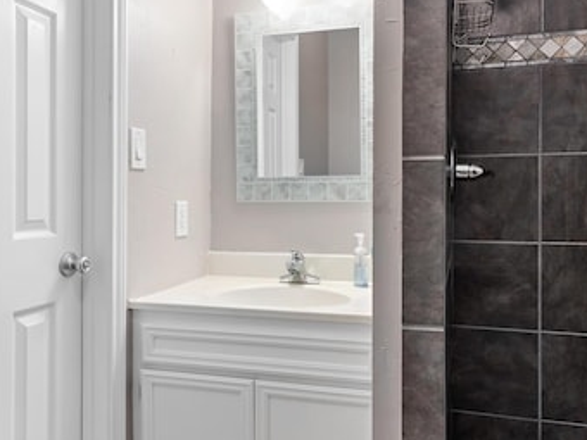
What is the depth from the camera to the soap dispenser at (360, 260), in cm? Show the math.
Edges: (361, 232), (361, 288)
True size across the line of sight ≈ 18.3 cm
Size in the image = 288 - 232 = 56 px
Focal length ≈ 590 px
Depth = focal length · true size / size in the image = 590 · 18.3 / 56 = 192.8 cm
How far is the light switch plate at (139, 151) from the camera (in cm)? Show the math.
Edges: (138, 127), (137, 170)
True size across the line of sight ≈ 12.8 cm
Size in the image = √((138 - 137)² + (170 - 127)²) = 43 px
Depth = focal length · true size / size in the image = 590 · 12.8 / 43 = 175.6 cm
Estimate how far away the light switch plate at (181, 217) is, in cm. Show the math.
Edges: (181, 200), (181, 238)
True size across the line of sight ≈ 13.1 cm
Size in the image = 238 - 200 = 38 px
Depth = focal length · true size / size in the image = 590 · 13.1 / 38 = 203.4 cm
